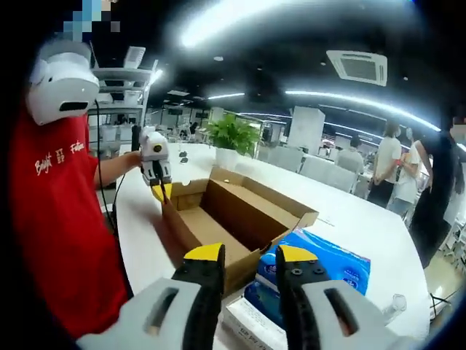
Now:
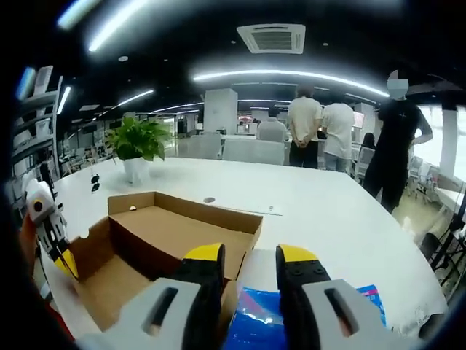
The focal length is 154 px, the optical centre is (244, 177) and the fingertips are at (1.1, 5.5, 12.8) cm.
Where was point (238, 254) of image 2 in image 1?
[290, 226]
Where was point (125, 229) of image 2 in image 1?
[224, 189]
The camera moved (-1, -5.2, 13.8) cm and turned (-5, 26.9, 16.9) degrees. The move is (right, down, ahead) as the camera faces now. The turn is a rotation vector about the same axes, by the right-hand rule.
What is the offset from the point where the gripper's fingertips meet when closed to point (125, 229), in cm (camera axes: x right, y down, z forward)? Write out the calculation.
In image 1: (224, 189)
Lens distortion: too large to triangulate
Depth ≈ 19.8 cm
Right of the camera ≈ -21.1 cm
Down from the camera ≈ 9.2 cm
From the fingertips = (right, down, depth) - fingertips = (-21.1, 9.2, 19.8) - (1.1, 5.5, 12.8) = (-22.2, 3.7, 7.0) cm
If I closed now, would that point be between the fingertips? no
